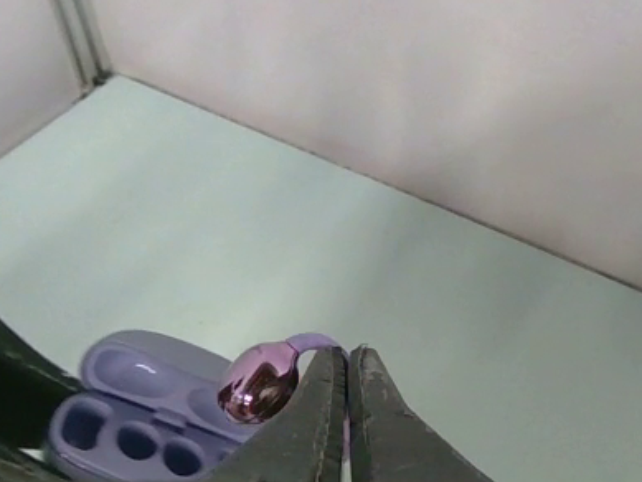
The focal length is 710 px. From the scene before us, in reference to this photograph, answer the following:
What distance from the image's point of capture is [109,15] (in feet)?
2.604

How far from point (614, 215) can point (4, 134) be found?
0.649 meters

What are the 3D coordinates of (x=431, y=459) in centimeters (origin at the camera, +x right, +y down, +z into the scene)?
(1.4, 2.7, 8.5)

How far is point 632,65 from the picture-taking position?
19.48 inches

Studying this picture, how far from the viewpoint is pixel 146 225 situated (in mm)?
670

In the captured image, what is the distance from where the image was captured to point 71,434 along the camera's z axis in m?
0.201

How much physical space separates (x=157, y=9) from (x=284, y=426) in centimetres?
71.5

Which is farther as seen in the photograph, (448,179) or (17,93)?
(17,93)

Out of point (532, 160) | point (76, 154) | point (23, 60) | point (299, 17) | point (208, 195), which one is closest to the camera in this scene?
point (532, 160)

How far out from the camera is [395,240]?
648 mm

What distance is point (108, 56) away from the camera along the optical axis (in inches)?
33.27

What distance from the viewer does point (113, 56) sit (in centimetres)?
83.9

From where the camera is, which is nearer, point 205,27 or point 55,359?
point 55,359

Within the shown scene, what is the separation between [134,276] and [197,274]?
54 millimetres

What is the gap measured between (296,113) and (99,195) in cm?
20.8

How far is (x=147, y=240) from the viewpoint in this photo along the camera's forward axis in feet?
2.153

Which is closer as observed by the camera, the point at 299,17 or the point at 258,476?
the point at 258,476

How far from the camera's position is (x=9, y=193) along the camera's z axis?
70.5cm

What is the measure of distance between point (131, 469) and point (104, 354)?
34mm

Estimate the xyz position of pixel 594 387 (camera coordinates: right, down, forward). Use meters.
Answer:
(0.212, 0.113, 0.533)

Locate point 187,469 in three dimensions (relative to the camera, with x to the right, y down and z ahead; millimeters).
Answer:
(-40, 68, 208)

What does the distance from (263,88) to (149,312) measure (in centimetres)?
26.3

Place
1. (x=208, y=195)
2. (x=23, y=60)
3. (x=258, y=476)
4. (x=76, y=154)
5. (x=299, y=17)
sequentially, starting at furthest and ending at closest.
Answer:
(x=23, y=60)
(x=76, y=154)
(x=208, y=195)
(x=299, y=17)
(x=258, y=476)
